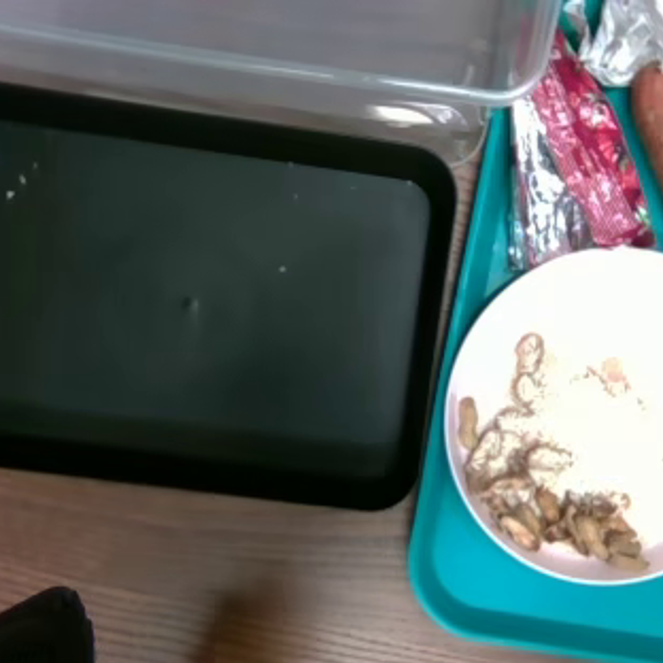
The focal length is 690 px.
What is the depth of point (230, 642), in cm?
39.8
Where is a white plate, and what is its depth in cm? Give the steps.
Location: (623, 304)
Endpoints: (610, 251), (610, 583)
Size in pixels = 583 - 251 = 332 px
Actual size ~ 18.4 cm
Depth = focal length * actual size / size in pixels = 690 * 18.4 / 332 = 38.2 cm
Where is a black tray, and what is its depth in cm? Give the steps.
Location: (171, 266)
Endpoints: (137, 481), (184, 112)
Size in pixels = sqrt((184 - 137)**2 + (481 - 112)**2) = 372 px
Actual size ~ 19.9 cm
Depth = focal length * actual size / size in pixels = 690 * 19.9 / 372 = 36.9 cm
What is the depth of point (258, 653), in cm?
40.0
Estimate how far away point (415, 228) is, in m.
0.381
